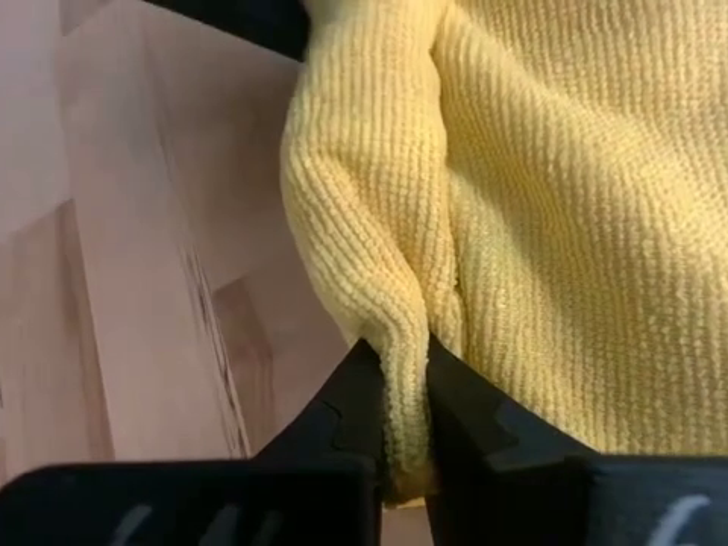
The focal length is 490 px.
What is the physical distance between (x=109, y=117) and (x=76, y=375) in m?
0.072

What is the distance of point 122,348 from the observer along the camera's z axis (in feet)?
0.396

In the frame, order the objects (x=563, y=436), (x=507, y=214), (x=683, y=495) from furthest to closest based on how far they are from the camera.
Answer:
(x=507, y=214) → (x=563, y=436) → (x=683, y=495)

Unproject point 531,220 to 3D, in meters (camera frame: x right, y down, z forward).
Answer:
(0.038, -0.012, 0.112)

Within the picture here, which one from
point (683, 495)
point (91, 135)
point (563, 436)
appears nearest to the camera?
point (683, 495)

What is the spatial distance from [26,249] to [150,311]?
4.9 cm

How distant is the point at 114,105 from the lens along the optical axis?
138 mm

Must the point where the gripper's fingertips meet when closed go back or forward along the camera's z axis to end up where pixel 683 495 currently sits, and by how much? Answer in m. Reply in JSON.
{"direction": "back", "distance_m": 0.073}

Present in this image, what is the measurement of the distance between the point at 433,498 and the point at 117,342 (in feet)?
0.283

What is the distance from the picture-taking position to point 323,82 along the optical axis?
0.354ft

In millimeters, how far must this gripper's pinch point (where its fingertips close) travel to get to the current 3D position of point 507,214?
42

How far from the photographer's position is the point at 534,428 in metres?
0.066

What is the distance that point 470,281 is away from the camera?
109 mm

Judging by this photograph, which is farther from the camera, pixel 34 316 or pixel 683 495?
pixel 34 316

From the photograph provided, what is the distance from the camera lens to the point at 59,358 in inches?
4.95

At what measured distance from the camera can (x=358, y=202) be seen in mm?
101

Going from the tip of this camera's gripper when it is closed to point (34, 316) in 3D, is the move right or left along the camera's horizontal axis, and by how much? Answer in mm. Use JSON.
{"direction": "left", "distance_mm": 98}

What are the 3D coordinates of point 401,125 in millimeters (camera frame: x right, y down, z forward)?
(8, -32, 106)

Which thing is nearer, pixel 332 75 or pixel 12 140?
pixel 332 75

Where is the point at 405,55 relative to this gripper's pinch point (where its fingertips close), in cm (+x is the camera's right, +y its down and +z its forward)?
(0.2, -6.9, 0.3)

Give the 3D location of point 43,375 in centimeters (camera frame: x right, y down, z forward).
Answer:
(-8.5, 2.7, 12.7)

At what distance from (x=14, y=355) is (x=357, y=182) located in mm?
107

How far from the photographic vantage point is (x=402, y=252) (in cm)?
10.3

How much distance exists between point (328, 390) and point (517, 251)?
58 mm

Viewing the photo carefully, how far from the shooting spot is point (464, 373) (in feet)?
0.278

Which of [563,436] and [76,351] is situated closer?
[563,436]

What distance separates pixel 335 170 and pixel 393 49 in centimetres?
3.3
